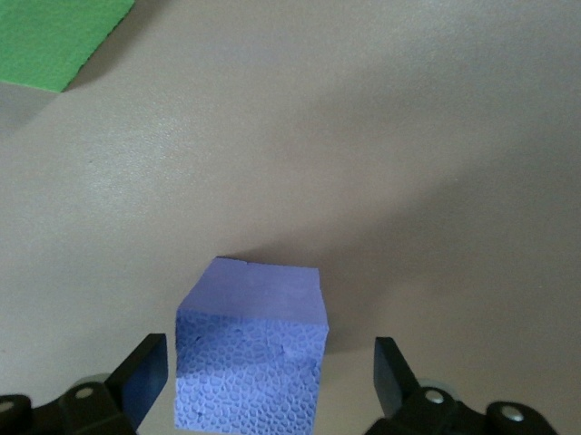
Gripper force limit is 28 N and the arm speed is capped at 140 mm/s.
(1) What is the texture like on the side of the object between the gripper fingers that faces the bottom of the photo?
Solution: It is covered in a bumpy, cell-like pattern, like foam.
(2) What's the distance to the purple block at <250, 362> from the camera position?
Solution: approximately 140mm
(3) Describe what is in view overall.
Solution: The camera looks at a plain, light greyish-beige surface with soft shadows across it. A bluish-purple item sits between two black gripper fingers at the bottom, and part of a green item shows in the upper left corner.
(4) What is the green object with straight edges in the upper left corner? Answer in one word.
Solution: Block
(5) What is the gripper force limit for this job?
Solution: The gripper force limit is 28 N.
